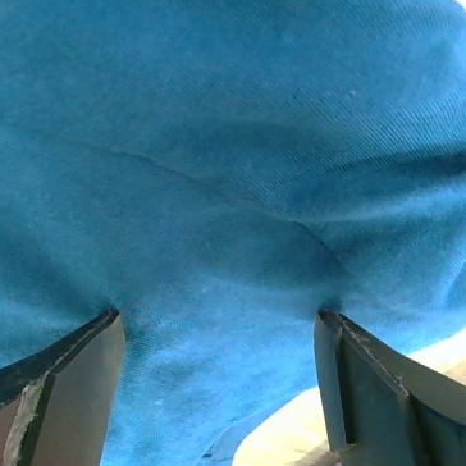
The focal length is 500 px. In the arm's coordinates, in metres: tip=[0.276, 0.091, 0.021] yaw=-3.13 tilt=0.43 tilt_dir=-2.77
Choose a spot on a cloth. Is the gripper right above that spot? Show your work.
Cloth: pixel (215, 147)
Where the gripper would land: (211, 314)
Gap right in the picture ≈ 0.004 m
Gap up in the picture ≈ 0.053 m
Picture right, in the arm's axes = (cos(yaw), sin(yaw)) = (cos(-3.13), sin(-3.13)) = (-1.000, -0.012)
Picture up, in the arm's axes = (-sin(yaw), cos(yaw)) = (0.012, -1.000)
Move = gap right * picture right + gap up * picture up = 0.004 * (-1.000, -0.012) + 0.053 * (0.012, -1.000) = (-0.003, -0.053) m
New position = tip + move = (0.276, 0.091) + (-0.003, -0.053) = (0.273, 0.038) m
Length of the move = sqrt((-0.003)^2 + (-0.053)^2) = 0.053 m
Lined up (within 0.02 m)? 0.053 >= 0.02, so no
